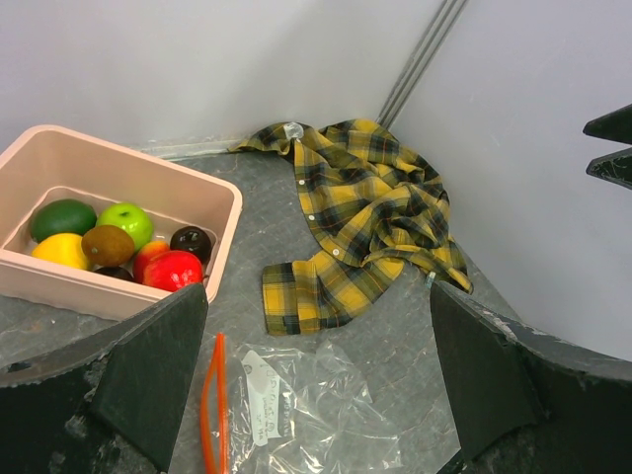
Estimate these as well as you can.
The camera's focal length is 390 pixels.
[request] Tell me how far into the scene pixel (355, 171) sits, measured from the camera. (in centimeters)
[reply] 87.9 centimeters
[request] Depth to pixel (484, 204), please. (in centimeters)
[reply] 91.4 centimeters
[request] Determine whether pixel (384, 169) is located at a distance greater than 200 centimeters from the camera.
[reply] no
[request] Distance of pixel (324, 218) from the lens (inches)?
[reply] 31.9 inches
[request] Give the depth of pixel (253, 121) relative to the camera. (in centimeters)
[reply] 83.8 centimeters
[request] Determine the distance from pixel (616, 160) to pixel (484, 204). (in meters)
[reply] 0.606 meters
